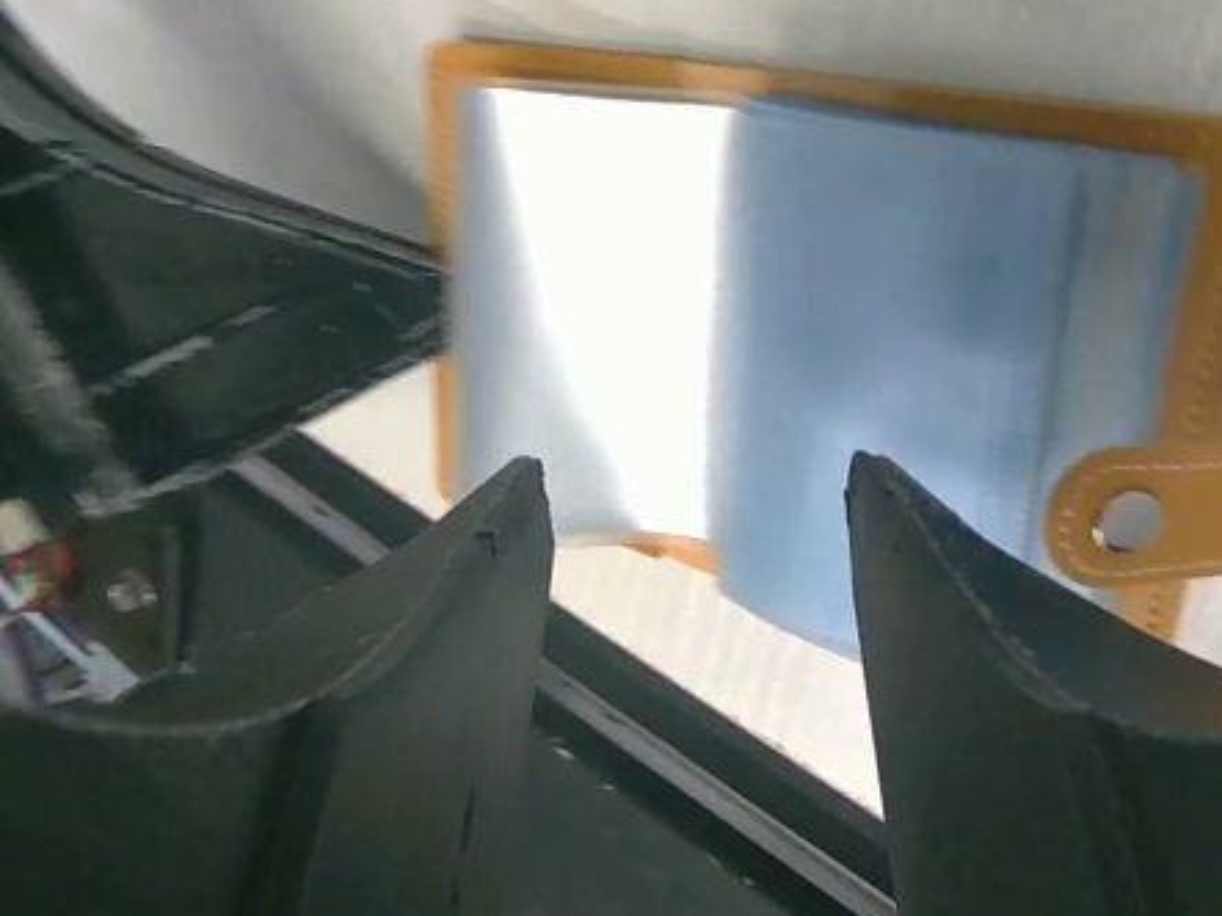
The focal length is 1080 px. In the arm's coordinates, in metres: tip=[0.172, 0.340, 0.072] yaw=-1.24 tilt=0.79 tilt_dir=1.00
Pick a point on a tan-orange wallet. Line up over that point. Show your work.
Tan-orange wallet: pixel (1217, 467)
Where the gripper would land: (863, 354)
Offset right in the image ~ 0.061 m
Offset up in the image ~ -0.004 m
Image right, in the arm's axes = (cos(yaw), sin(yaw)) = (cos(-1.24), sin(-1.24)) = (0.325, -0.946)
Image up, in the arm's axes = (-sin(yaw), cos(yaw)) = (0.946, 0.325)
Move = offset right * image right + offset up * image up = 0.061 * (0.325, -0.946) + (-0.004) * (0.946, 0.325) = (0.016, -0.059) m
Goal = tip + move = (0.172, 0.340) + (0.016, -0.059) = (0.188, 0.281) m
Distance to move = sqrt(0.016**2 + (-0.059)**2) = 0.061 m
Lined up before the move (within 0.02 m)? 0.061 >= 0.02, so no
